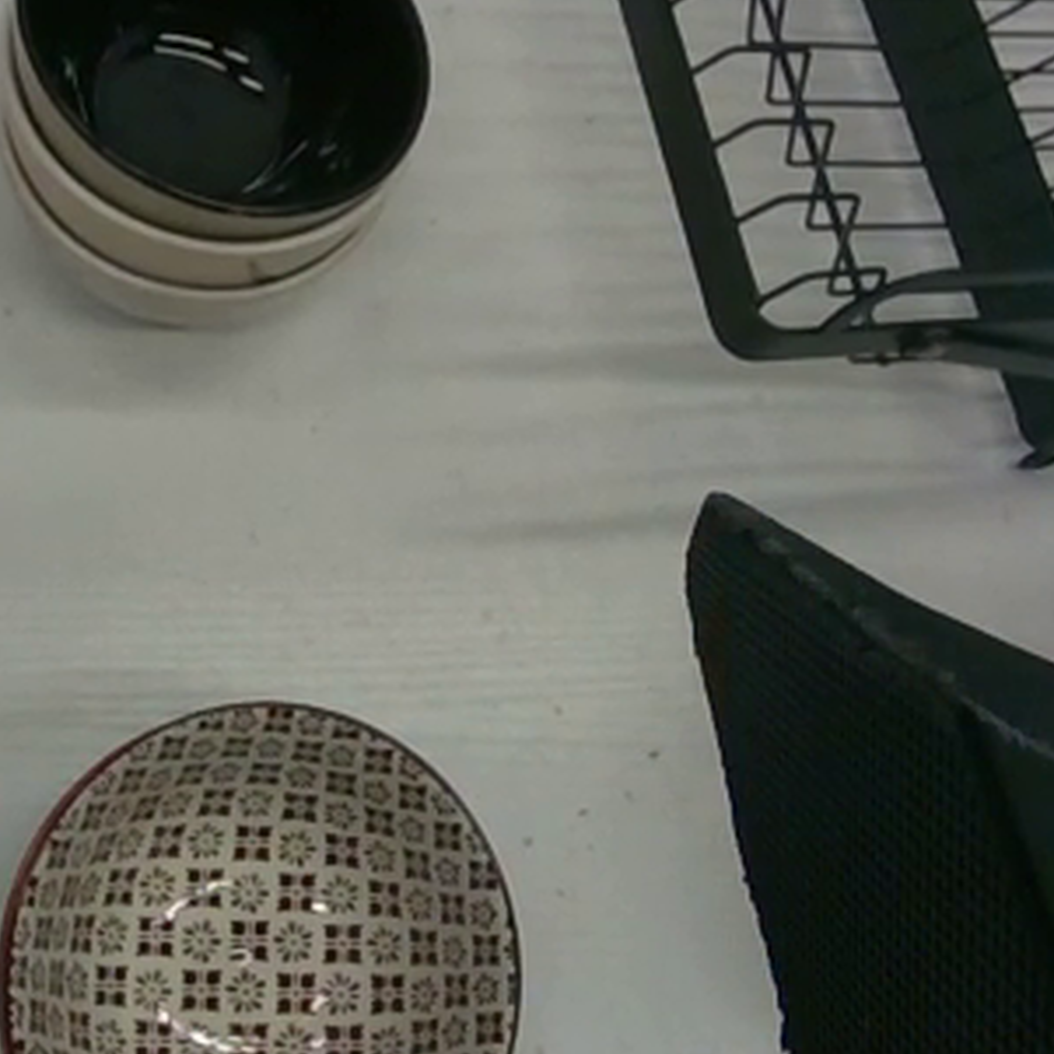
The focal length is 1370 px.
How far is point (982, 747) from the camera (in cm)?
8.2
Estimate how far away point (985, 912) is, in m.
0.082
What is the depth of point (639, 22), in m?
0.375
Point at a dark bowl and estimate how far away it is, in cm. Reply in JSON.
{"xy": [222, 36], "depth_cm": 40.2}
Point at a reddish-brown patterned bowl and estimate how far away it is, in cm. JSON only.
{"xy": [260, 957], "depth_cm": 34.7}
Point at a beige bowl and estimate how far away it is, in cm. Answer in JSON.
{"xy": [152, 299], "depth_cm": 38.2}
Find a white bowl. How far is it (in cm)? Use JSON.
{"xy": [215, 264], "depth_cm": 36.0}
